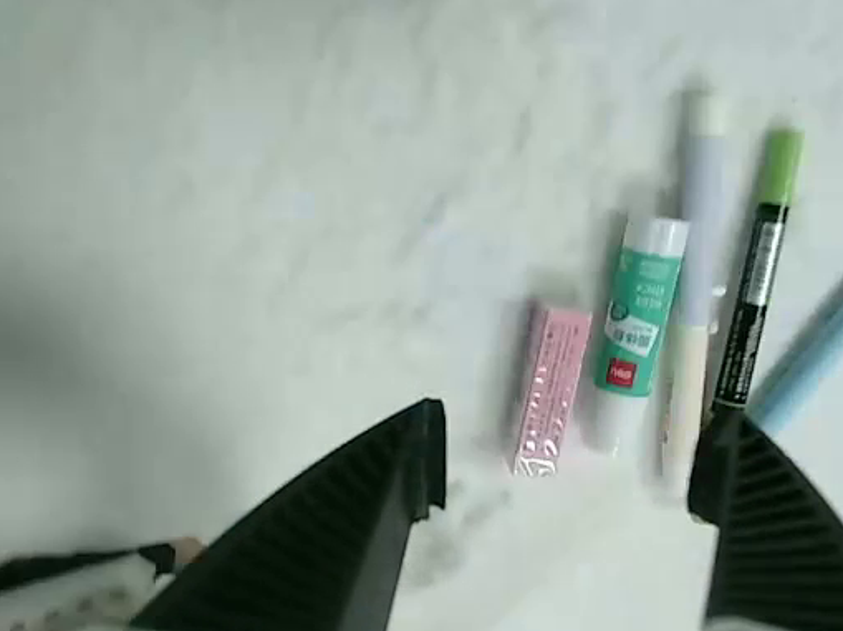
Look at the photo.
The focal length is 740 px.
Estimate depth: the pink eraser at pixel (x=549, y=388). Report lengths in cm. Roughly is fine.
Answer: 25
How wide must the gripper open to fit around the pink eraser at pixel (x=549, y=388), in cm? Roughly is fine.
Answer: 2
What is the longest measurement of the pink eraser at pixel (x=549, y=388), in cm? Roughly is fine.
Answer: 6
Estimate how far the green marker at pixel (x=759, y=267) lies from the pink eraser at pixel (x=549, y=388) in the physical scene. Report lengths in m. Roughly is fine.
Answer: 0.08
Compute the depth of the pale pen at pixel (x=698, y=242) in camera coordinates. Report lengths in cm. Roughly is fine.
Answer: 26
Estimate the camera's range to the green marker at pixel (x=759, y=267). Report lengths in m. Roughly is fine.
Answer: 0.26
